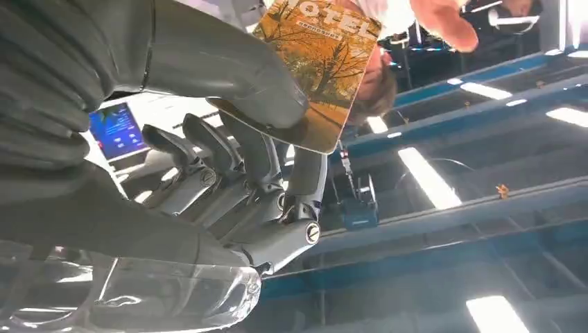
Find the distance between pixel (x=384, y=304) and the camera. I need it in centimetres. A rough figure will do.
212 centimetres

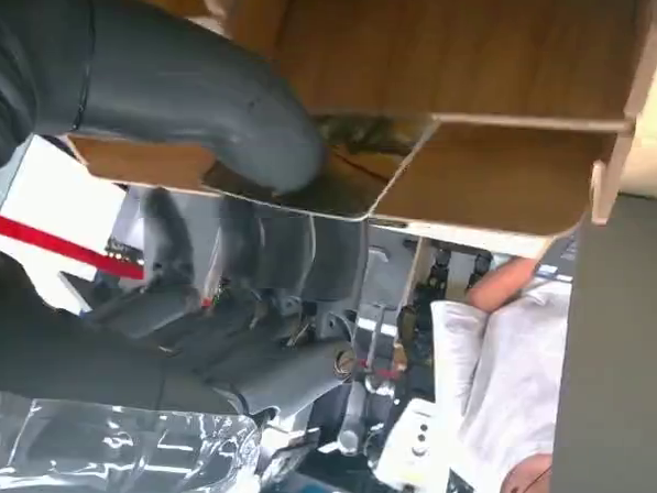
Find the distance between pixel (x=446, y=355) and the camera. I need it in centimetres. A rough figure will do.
99 centimetres

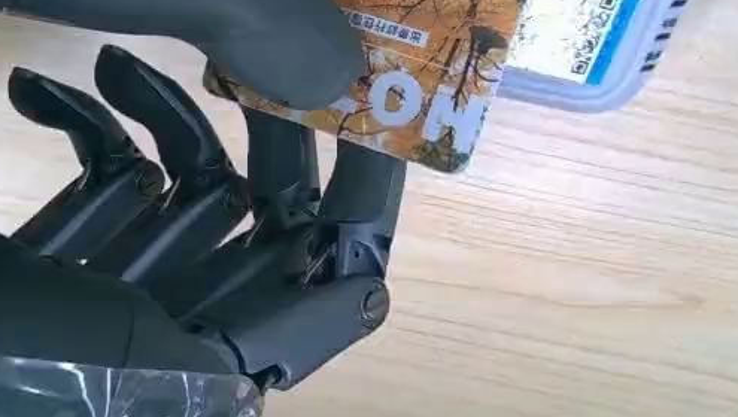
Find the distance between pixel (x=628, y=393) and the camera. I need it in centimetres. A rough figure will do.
25 centimetres

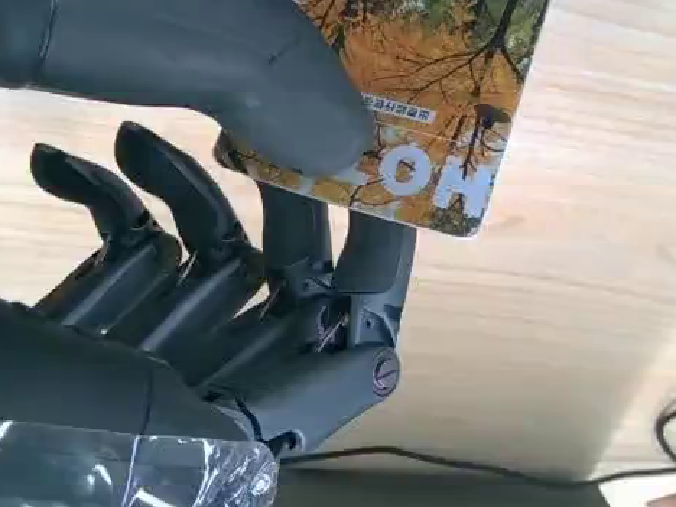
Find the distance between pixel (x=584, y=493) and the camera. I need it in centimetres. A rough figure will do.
41 centimetres

